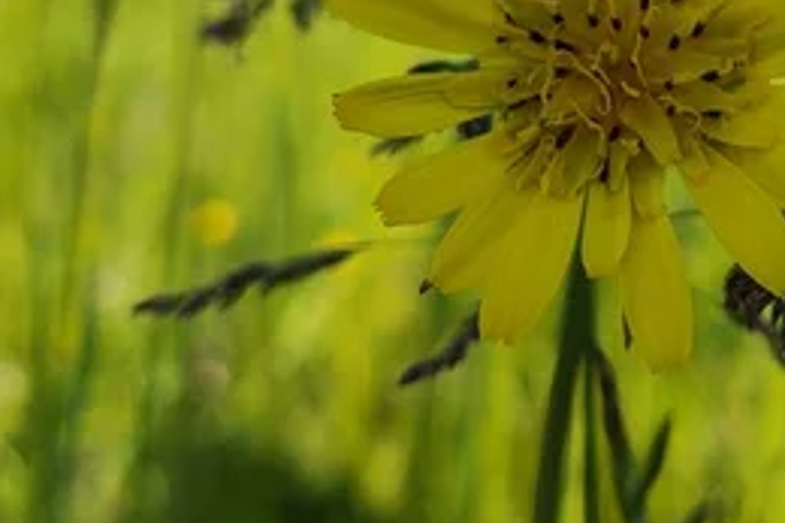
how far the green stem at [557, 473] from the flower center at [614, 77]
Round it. 3 centimeters.
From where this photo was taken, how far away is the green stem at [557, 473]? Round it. 16 centimeters.
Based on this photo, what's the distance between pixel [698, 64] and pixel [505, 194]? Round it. 2 centimeters.
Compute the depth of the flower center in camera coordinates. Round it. 16 centimeters.
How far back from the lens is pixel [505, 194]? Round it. 16 centimeters.
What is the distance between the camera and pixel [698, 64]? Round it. 16 centimeters.
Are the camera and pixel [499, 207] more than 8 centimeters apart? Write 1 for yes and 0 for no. 1
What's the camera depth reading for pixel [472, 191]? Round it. 15 centimeters.
